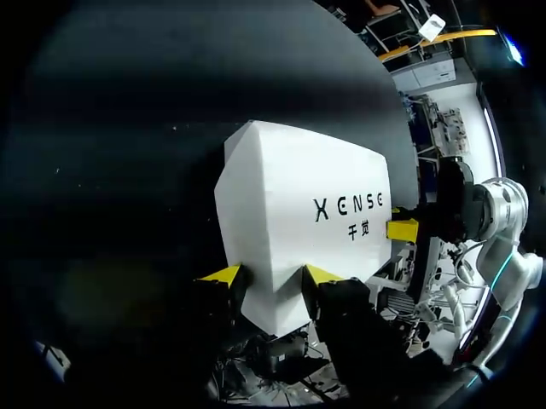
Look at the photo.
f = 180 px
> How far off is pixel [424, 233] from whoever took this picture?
The distance from the camera to pixel [424, 233] is 15.2 centimetres.
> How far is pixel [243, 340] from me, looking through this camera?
The estimated depth of pixel [243, 340] from the camera is 12.5 centimetres.
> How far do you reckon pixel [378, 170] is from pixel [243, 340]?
The distance separating pixel [378, 170] and pixel [243, 340] is roughly 22.5 centimetres.
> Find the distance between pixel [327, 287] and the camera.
The range from the camera to pixel [327, 287] is 7.5 centimetres.
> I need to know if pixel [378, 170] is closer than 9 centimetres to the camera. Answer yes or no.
No.
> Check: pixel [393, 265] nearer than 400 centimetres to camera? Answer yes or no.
Yes.
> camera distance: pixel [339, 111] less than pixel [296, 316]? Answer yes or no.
No.
